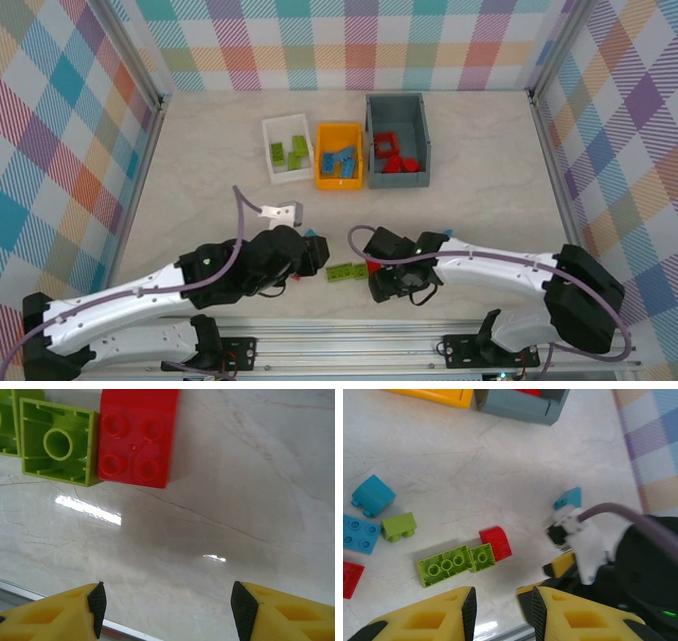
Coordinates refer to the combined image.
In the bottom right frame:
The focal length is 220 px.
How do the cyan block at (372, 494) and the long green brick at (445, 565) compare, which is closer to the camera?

the cyan block

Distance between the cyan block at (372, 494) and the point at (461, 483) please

approx. 4.8 inches

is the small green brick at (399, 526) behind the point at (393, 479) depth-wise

no

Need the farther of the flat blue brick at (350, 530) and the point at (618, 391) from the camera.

the point at (618, 391)

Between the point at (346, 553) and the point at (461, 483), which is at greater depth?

the point at (461, 483)

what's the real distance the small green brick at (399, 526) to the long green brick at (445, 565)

approx. 2.8 inches

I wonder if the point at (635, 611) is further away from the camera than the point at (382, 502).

no

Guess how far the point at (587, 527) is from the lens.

approx. 9.1 inches

